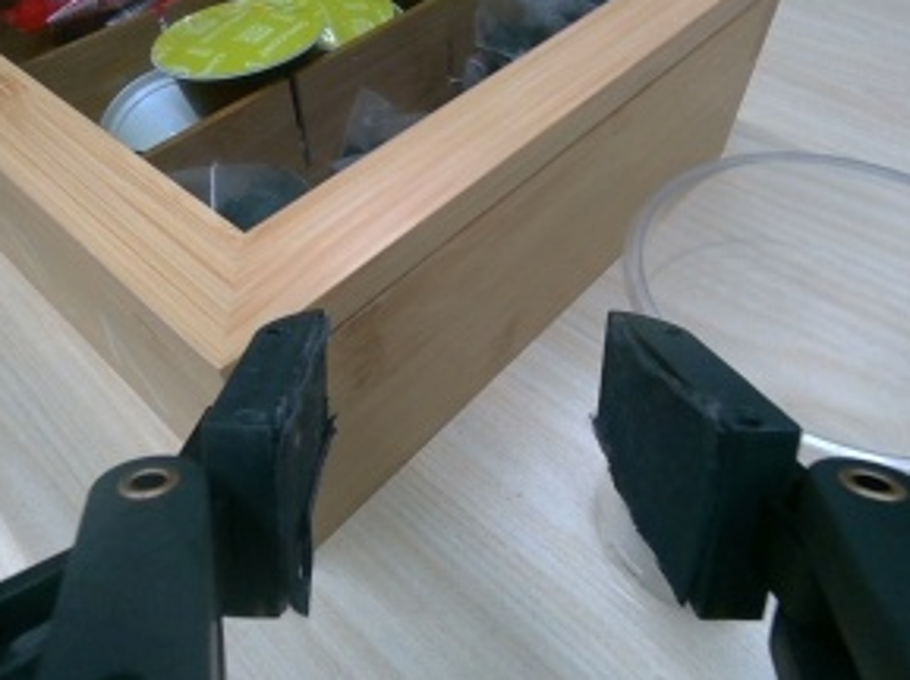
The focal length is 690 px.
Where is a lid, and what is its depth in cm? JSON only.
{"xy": [240, 36], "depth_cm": 19.9}
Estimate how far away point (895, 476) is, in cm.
6.5
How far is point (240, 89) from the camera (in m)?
0.192
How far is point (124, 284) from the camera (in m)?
0.129
